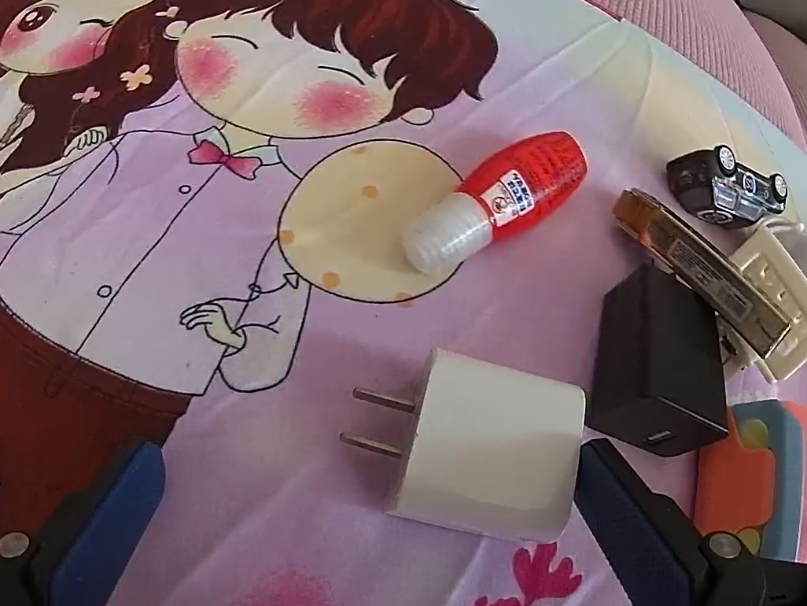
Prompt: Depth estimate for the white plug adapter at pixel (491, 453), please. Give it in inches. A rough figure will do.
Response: It's about 4 inches away.

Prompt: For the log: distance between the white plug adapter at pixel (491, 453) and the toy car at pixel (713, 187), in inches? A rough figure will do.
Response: Estimated: 6 inches.

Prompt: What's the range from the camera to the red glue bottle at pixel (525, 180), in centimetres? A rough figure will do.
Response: Roughly 15 centimetres from the viewpoint.

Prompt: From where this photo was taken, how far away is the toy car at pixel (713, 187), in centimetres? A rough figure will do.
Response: Roughly 16 centimetres from the viewpoint.

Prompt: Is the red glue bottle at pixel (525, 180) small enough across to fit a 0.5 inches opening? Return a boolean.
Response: False

